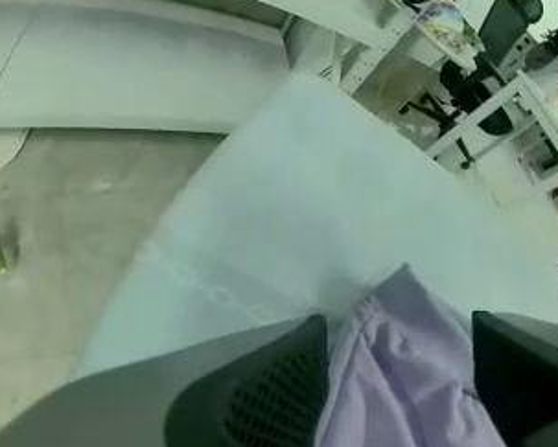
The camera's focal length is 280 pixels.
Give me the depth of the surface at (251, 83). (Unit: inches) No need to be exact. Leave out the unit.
37
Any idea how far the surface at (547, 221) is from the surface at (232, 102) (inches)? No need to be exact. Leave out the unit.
119
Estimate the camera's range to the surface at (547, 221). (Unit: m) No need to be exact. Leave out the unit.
1.90
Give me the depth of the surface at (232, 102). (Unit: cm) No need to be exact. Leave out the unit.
88
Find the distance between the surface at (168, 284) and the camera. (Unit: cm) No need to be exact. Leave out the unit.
17
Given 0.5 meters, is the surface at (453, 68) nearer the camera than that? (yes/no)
No.
